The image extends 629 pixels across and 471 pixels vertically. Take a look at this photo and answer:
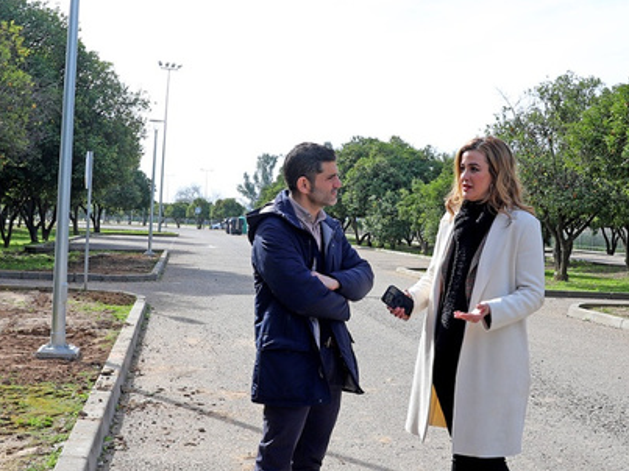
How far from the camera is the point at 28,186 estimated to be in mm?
32912

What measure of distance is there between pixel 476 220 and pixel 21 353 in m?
6.63

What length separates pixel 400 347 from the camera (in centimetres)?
1114

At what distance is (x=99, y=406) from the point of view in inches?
257

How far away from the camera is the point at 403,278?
88.3 ft

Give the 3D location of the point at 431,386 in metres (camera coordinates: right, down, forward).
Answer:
(0.49, 0.63, 3.76)

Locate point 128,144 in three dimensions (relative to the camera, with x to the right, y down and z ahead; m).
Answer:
(-6.64, -3.29, 32.78)

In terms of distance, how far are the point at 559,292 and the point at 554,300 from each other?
1526 mm

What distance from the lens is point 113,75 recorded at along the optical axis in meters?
30.9

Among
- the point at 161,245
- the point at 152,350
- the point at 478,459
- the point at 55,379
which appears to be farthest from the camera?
the point at 161,245

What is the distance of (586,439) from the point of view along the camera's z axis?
20.7 feet

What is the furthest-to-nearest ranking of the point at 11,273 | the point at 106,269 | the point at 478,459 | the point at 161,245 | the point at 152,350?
1. the point at 161,245
2. the point at 106,269
3. the point at 11,273
4. the point at 152,350
5. the point at 478,459

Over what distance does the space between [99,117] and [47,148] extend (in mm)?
2978

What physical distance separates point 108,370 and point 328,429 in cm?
466

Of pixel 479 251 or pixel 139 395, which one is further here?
pixel 139 395

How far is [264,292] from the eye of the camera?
3.78m

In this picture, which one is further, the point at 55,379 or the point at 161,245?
the point at 161,245

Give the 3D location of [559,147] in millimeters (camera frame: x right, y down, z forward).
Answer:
(7898, -2841, 28535)

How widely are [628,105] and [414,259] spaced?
70.4 feet

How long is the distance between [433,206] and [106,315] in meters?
31.0

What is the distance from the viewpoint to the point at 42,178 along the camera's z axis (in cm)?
2835

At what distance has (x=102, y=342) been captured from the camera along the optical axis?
33.5 feet

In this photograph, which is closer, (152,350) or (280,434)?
(280,434)
